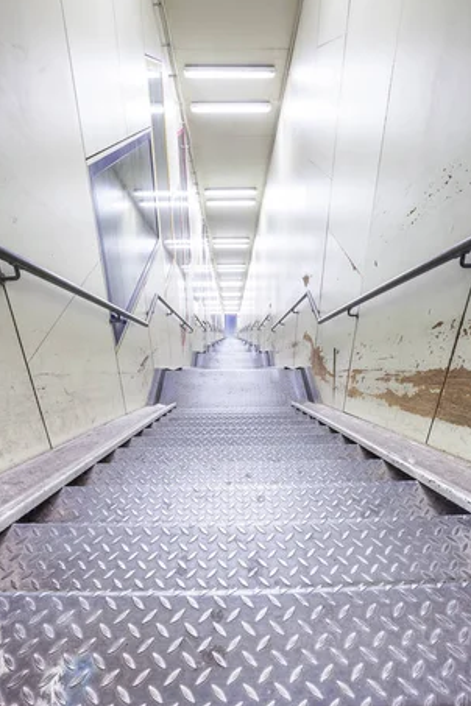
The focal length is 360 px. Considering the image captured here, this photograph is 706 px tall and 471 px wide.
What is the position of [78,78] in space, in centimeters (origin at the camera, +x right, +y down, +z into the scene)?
(-112, -195, 268)

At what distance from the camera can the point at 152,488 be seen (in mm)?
1553

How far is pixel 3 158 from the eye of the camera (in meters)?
1.82

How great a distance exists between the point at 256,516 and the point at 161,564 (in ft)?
1.35

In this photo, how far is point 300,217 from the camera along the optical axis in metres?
5.74

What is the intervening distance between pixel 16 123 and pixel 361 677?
2601mm

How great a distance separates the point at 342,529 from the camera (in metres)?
1.16

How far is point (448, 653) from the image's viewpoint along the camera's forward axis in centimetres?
69

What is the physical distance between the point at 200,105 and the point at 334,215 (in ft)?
16.4

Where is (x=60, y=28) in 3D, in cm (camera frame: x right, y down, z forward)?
(-112, -206, 242)

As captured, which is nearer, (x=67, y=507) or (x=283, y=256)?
(x=67, y=507)

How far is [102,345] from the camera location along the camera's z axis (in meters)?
2.94

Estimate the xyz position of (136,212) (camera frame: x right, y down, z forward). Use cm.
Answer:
(-114, -160, 424)

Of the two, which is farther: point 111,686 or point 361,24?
point 361,24

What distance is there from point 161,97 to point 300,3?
2.40m

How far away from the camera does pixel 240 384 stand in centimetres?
480

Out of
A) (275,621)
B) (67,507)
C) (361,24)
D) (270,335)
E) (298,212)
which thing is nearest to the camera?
(275,621)

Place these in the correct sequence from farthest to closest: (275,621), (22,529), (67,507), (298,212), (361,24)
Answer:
(298,212) > (361,24) > (67,507) > (22,529) > (275,621)

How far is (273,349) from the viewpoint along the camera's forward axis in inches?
328

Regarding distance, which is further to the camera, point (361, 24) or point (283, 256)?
point (283, 256)

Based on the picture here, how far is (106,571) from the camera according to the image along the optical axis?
100 centimetres

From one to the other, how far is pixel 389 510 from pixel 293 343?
186 inches

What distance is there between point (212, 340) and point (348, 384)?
42.1ft
